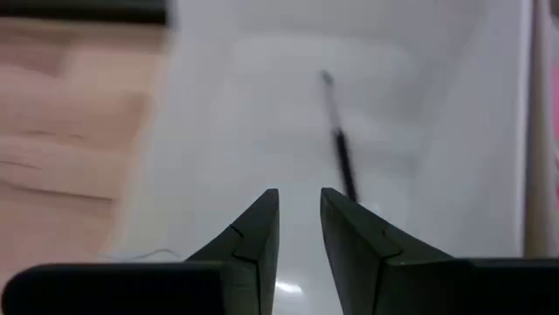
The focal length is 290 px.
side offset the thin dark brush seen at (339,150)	right 2.6cm
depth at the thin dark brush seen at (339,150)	17.1cm
